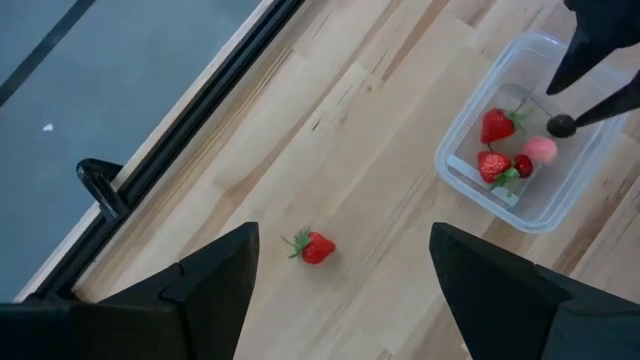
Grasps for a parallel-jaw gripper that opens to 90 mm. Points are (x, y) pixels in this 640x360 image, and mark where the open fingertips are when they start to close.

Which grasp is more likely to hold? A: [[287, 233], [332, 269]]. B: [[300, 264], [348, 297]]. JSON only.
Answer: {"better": "A", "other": "slips"}

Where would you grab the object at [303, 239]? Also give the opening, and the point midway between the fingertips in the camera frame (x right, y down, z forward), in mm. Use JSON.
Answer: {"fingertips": [[302, 269], [326, 226]], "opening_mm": 51, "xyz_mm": [-9, 68, 339]}

